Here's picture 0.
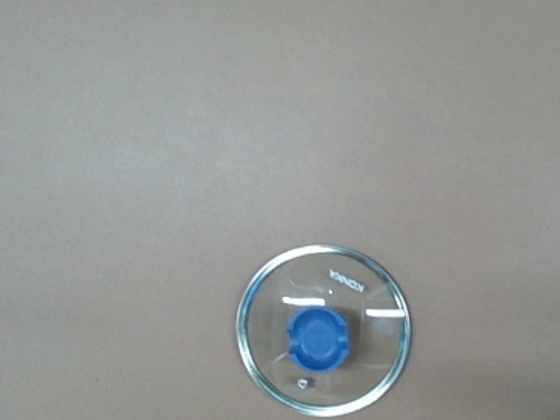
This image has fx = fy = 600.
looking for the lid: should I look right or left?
right

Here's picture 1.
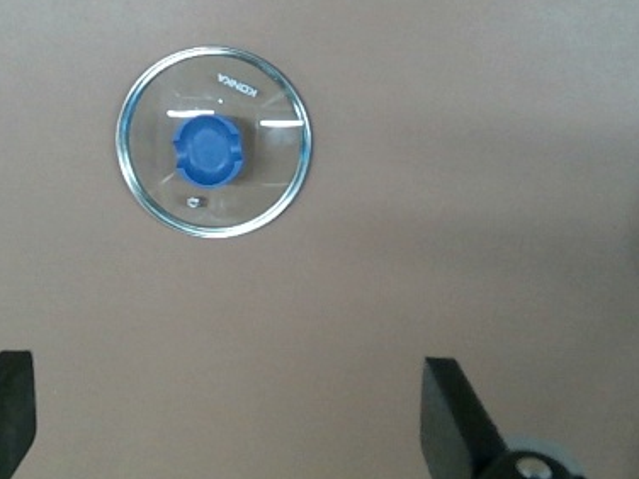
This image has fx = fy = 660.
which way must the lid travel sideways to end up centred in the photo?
right

